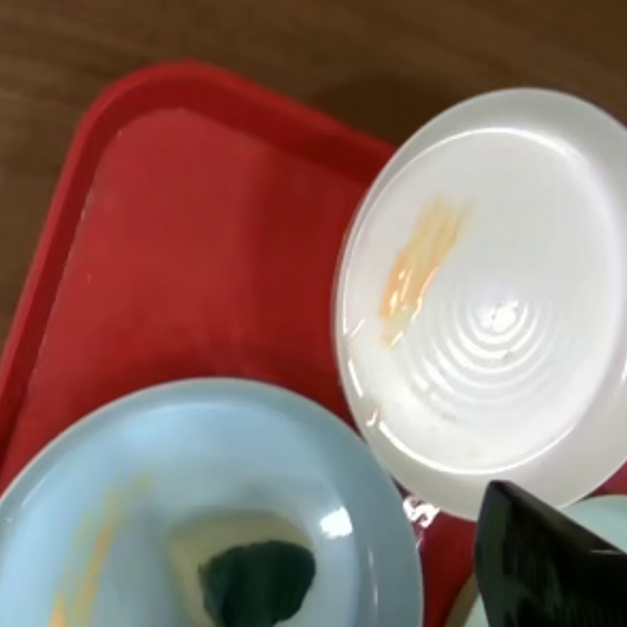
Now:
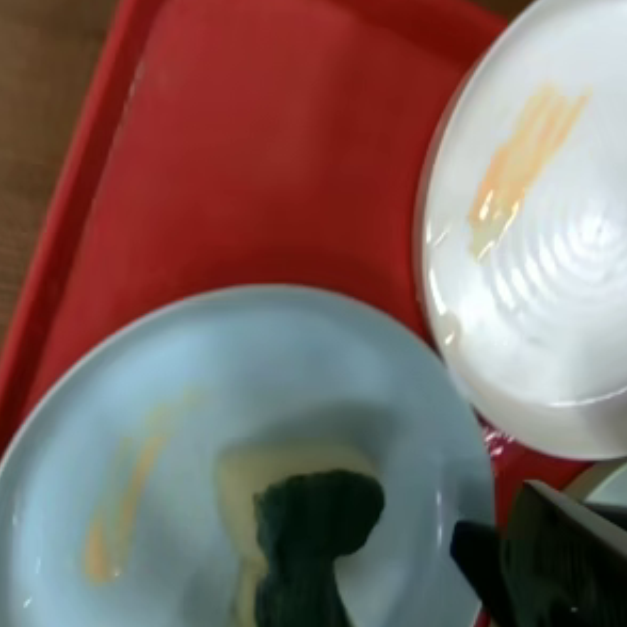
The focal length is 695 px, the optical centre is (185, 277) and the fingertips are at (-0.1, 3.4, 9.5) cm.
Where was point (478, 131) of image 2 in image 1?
[382, 237]
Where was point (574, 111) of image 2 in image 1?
[461, 217]
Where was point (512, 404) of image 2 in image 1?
[432, 474]
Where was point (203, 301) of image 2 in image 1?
[150, 394]
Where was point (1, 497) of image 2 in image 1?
out of view
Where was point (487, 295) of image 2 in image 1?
[401, 378]
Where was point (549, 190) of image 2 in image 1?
[447, 285]
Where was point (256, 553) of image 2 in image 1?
[206, 621]
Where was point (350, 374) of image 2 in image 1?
[282, 455]
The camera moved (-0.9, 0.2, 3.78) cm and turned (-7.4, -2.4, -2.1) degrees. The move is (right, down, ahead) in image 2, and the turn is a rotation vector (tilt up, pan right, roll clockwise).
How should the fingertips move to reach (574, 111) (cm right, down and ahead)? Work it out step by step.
Same point in image 1: (461, 217)
Lens distortion: small
With the camera's turn undone = (461, 217) rotated by (7.4, 2.4, 2.1) degrees = (505, 134)
Parallax in x = 505 - 574 = -69 px
Pixels from centre = 505 - 185 = 320 px
Depth = (focal length * move right - pixels from centre * move ahead) / parallax = (695 * (-0.9) - 320 * 3.78) / (-69) = (-625.5 - 1209.6) / (-69) = -1835.1 / (-69) = 26.6 cm
Right of the camera ≈ 15.0 cm
Down from the camera ≈ -6.4 cm
From the fingertips = (right, down, depth) - fingertips = (15.0, -6.4, 26.6) - (-0.1, 3.4, 9.5) = (15.1, -9.8, 17.1) cm
Between the fingers? no
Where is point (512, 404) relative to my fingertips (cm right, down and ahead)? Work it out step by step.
Same point in image 1: (432, 474)
Lens distortion: small
With the camera's turn undone = (432, 474) rotated by (7.4, 2.4, 2.1) degrees = (452, 391)
Parallax in x = 452 - 512 = -60 px
Pixels from centre = 452 - 185 = 267 px
Depth = (focal length * move right - pixels from centre * move ahead) / parallax = (695 * (-0.9) - 267 * 3.78) / (-60) = (-625.5 - 1009.26) / (-60) = -1634.76 / (-60) = 27.2 cm
Right of the camera ≈ 13.0 cm
Down from the camera ≈ 5.0 cm
From the fingertips = (right, down, depth) - fingertips = (13.0, 5.0, 27.2) - (-0.1, 3.4, 9.5) = (13.1, 1.6, 17.7) cm
Between the fingers? no
